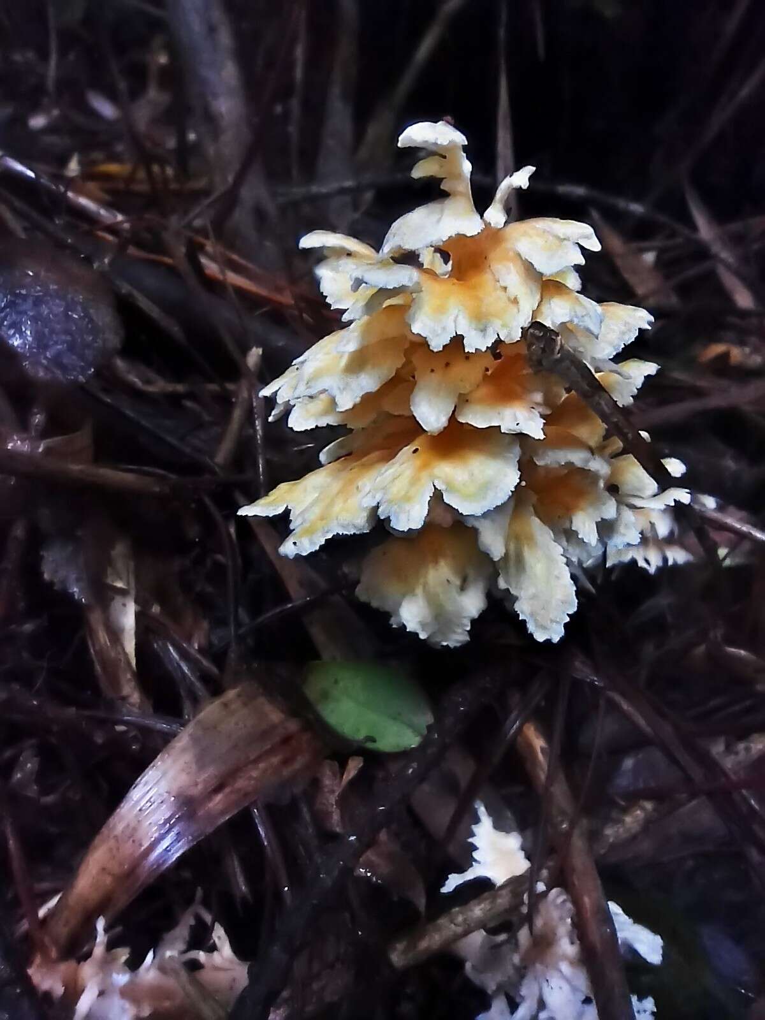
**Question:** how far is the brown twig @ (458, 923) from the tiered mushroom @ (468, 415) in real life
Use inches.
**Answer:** about 3.3in

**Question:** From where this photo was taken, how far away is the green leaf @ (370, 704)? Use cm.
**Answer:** about 19.8cm

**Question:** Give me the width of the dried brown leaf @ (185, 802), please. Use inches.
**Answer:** about 0.6in

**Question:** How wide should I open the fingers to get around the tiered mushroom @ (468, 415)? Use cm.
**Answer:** about 8.5cm

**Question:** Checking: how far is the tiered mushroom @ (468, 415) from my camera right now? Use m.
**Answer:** about 0.174m

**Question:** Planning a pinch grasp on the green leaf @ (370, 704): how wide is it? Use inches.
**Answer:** about 0.6in

